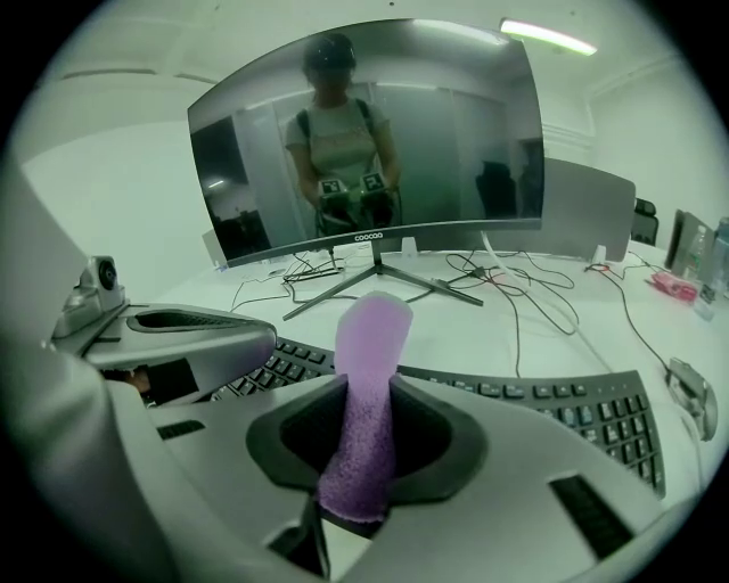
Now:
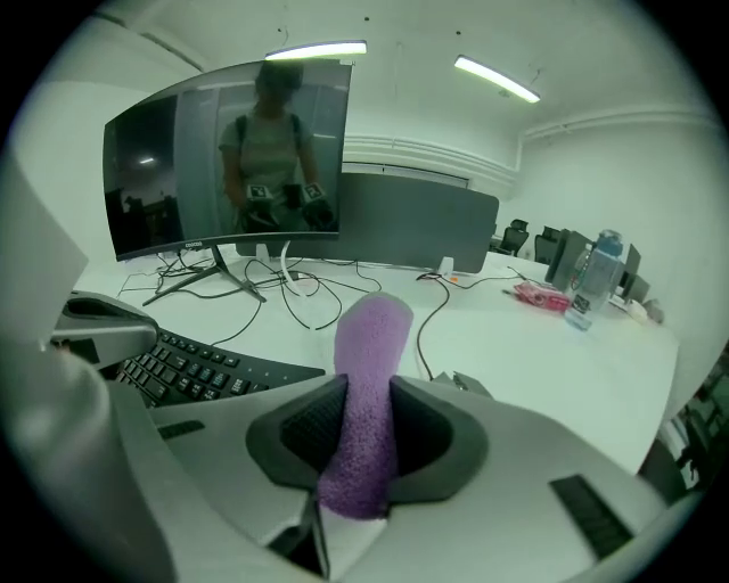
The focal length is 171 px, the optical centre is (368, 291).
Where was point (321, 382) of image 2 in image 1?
on the gripper
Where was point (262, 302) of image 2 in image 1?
[477, 305]
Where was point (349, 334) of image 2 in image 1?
moved
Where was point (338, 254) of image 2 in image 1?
[499, 245]
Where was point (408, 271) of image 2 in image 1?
[569, 261]
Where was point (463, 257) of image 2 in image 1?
[611, 245]
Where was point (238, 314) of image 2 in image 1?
[469, 325]
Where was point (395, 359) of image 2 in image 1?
moved
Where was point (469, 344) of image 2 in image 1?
out of view
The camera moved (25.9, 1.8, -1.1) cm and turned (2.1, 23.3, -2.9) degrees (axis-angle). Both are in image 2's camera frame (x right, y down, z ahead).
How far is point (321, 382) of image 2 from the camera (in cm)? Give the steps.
Match in image 1: it moves with the camera, so can't triangulate
Depth by eye ≈ 9.3 cm
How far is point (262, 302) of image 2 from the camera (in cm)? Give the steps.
Match in image 1: (477, 305)
Lens distortion: too large to triangulate
Depth by eye ≈ 29.0 cm
